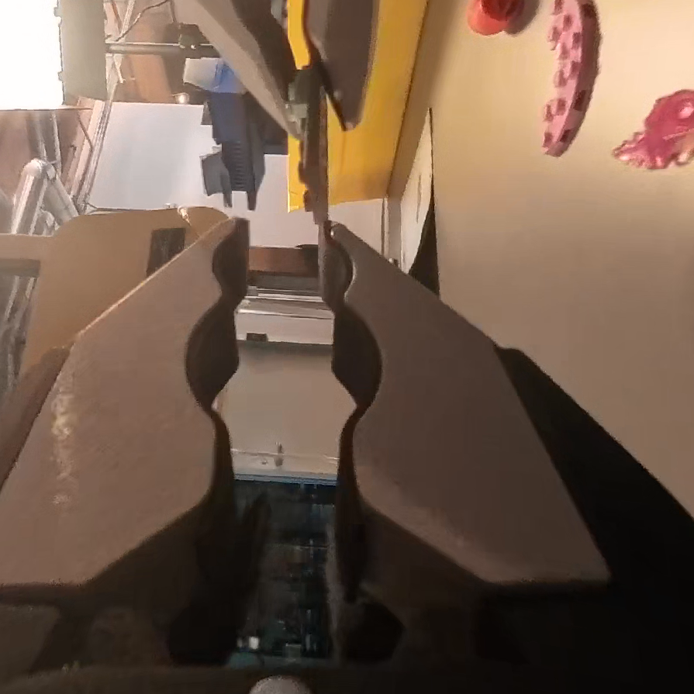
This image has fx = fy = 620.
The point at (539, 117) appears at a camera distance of 21 cm.
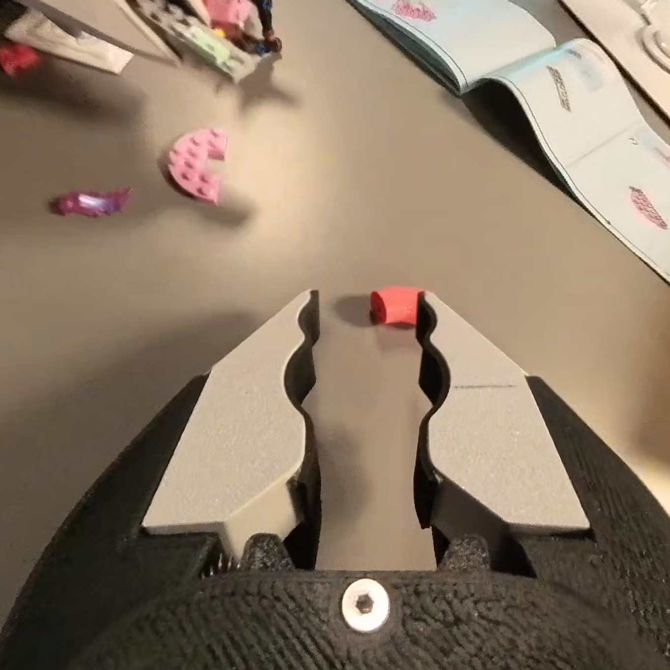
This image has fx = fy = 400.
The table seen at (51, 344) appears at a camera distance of 16 cm.
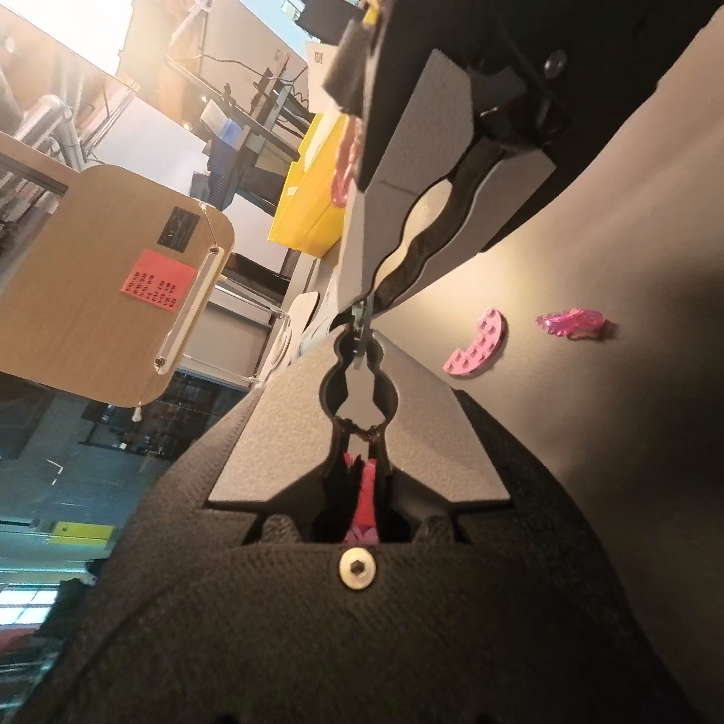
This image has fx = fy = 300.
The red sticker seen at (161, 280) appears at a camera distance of 47 cm.
